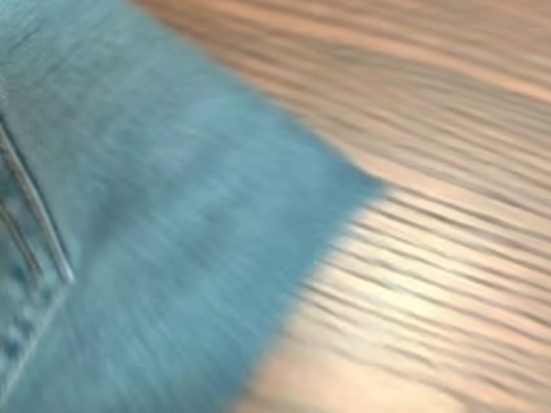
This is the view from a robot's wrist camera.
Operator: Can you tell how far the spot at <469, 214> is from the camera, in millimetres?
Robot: ~199 mm
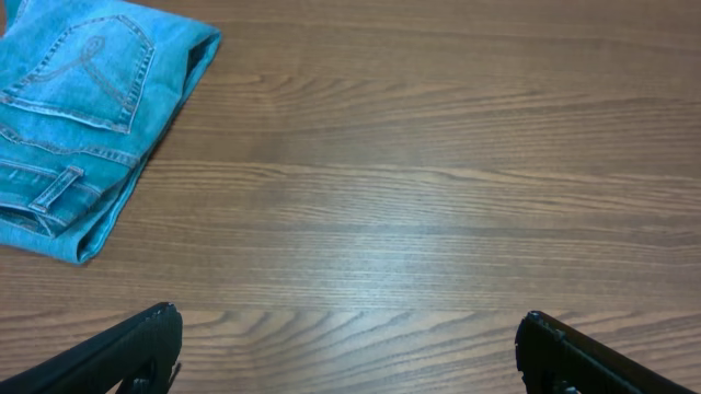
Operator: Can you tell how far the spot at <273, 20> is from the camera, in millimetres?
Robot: ~477 mm
